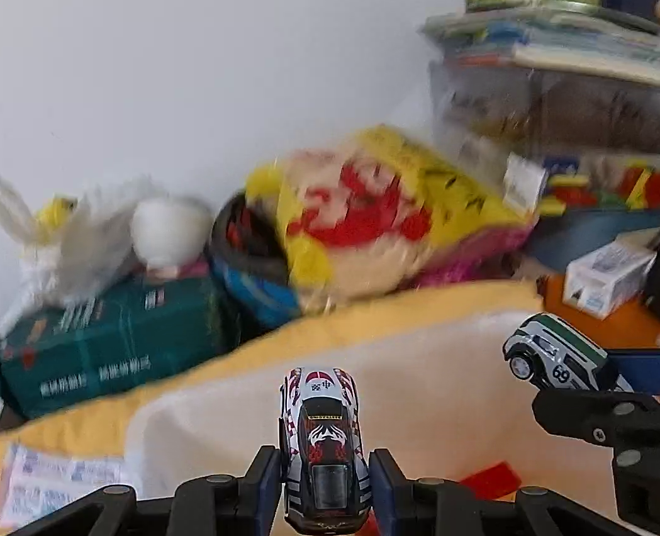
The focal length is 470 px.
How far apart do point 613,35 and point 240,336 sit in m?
0.488

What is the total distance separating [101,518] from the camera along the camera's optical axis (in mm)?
71

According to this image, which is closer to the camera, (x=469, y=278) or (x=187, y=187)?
(x=469, y=278)

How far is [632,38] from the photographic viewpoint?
0.342 m

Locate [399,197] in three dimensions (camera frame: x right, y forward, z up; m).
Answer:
(0.063, 0.427, 0.065)

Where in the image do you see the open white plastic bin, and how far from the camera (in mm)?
[450, 384], 287 mm

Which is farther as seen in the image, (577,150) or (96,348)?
(577,150)

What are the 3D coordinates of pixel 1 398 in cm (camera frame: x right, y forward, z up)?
(-35.2, 39.7, -12.2)

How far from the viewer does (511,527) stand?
8.0 centimetres

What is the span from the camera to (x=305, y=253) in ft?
1.343

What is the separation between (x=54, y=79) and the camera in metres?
0.476

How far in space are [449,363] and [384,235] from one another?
16.2 cm

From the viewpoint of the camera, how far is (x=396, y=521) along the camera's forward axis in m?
0.091

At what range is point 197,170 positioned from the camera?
579 mm

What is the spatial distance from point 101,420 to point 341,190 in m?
0.303

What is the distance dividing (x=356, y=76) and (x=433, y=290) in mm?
329

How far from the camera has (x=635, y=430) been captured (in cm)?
9.7

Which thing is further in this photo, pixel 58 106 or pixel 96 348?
pixel 58 106
